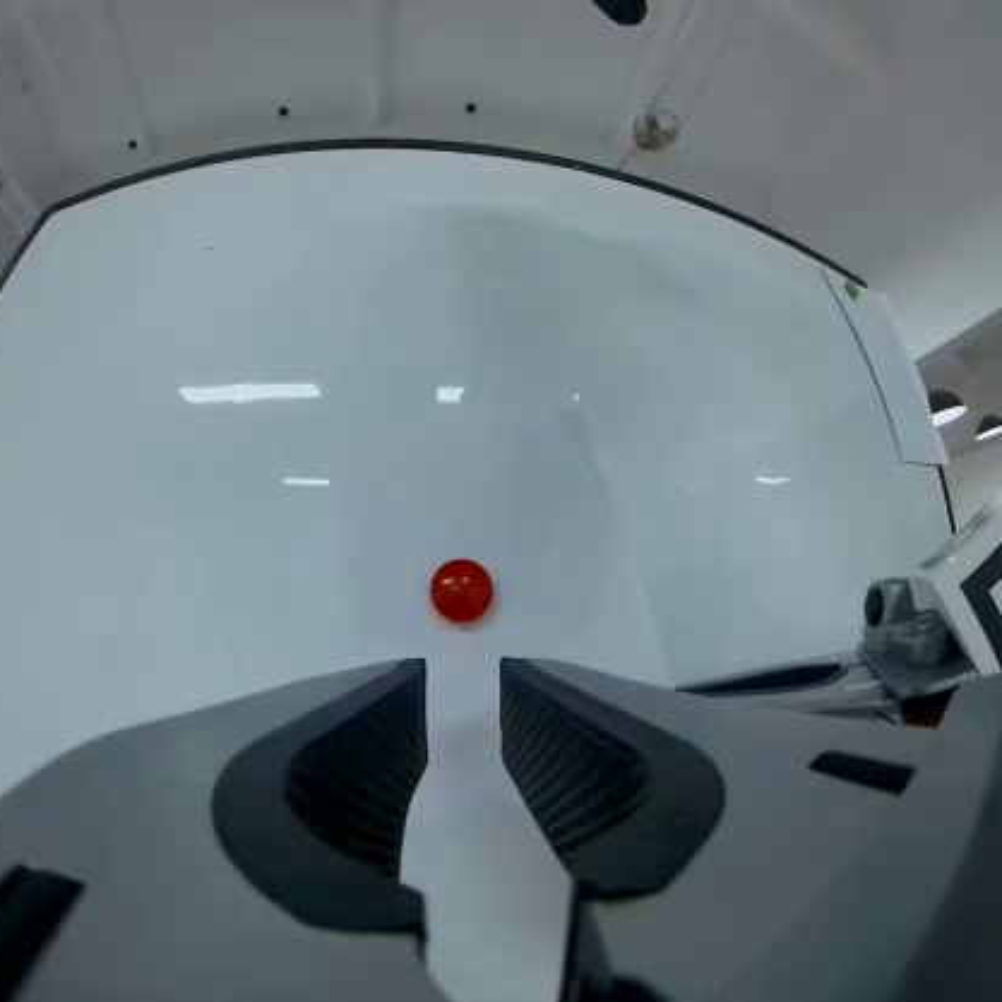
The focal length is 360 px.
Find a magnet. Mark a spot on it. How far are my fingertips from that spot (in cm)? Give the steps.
Where the fingertips would meet: pixel (506, 644), depth ≈ 11.0 cm
Magnet: pixel (462, 589), depth ≈ 16.6 cm
Ahead = object depth − fingertip depth = 16.6 − 11.0 = 5.6 cm
Right of the fingertips ≈ -1.7 cm
Down from the fingertips ≈ -0.1 cm
Distance = √(ahead² + right² + down²) = √(5.6² + (-1.7)² + (-0.1)²) = 5.9 cm
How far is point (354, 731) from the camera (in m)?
0.069
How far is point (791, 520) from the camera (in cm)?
22.0
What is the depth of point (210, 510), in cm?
16.6
